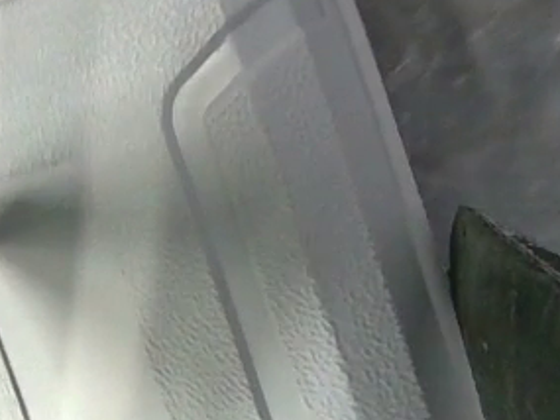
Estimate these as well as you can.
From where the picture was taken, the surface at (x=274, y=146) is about 5.1 inches away.
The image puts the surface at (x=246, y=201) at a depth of 5.2 inches.
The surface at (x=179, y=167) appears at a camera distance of 5.3 inches.
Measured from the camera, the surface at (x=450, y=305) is 5.6 inches away.
